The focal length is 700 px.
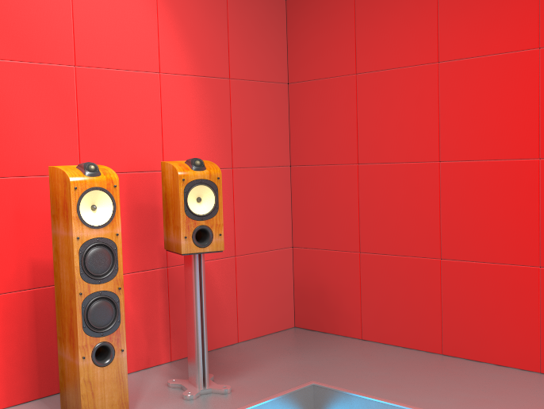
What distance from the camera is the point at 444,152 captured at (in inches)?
143

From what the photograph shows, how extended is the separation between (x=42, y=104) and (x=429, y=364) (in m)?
2.24

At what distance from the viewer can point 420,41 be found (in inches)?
145

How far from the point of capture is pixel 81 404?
2665 mm

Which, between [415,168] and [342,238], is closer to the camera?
[415,168]

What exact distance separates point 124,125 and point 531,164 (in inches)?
76.0

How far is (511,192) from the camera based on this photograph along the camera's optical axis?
3.43 m

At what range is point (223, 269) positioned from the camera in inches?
155

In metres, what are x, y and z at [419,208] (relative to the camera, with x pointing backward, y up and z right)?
(-3.76, -0.02, 0.77)

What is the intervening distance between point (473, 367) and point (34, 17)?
263 centimetres

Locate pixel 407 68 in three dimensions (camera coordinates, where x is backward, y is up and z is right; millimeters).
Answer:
(-3756, 709, 704)

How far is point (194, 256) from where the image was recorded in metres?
3.11

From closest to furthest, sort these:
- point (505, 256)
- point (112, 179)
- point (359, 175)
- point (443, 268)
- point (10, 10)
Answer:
point (112, 179), point (10, 10), point (505, 256), point (443, 268), point (359, 175)

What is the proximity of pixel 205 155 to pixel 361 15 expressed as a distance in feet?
3.77

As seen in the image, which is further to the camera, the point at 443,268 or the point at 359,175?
the point at 359,175

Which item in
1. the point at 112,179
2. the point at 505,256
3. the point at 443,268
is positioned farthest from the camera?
the point at 443,268

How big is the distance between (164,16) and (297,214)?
1.45 metres

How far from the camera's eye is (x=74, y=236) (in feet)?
8.63

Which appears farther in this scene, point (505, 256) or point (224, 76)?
point (224, 76)

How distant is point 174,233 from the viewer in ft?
10.1

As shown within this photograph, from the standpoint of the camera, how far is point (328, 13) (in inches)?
160

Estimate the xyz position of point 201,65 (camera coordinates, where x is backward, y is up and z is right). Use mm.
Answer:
(-3779, 747, -379)

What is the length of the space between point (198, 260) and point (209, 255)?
2.42 ft
